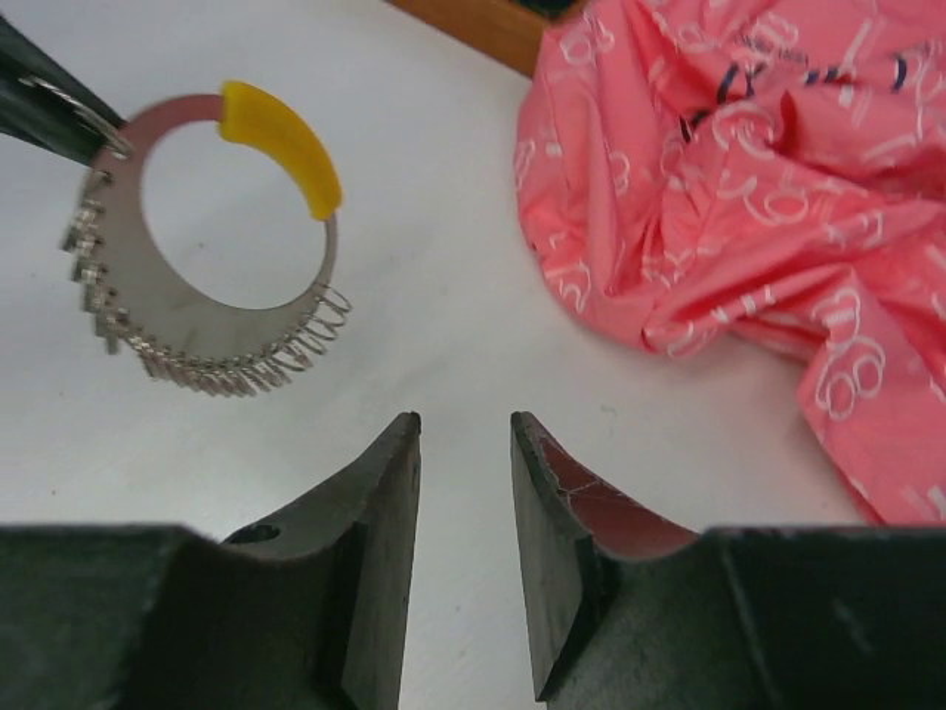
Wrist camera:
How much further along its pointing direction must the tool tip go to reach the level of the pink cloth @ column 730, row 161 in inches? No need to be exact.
Approximately 8 in.
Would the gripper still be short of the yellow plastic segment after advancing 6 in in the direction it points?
No.
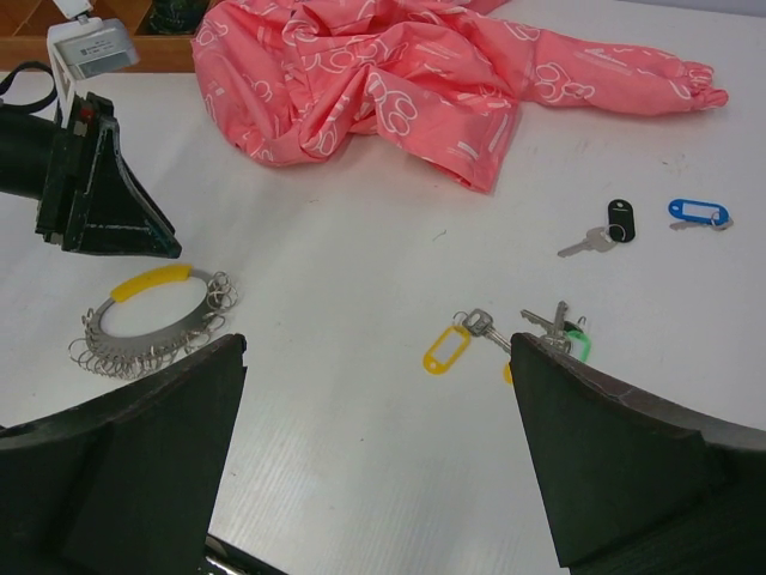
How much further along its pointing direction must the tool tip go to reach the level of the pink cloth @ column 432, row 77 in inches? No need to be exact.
Approximately 15 in.
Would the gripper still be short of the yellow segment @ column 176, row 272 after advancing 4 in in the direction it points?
Yes.
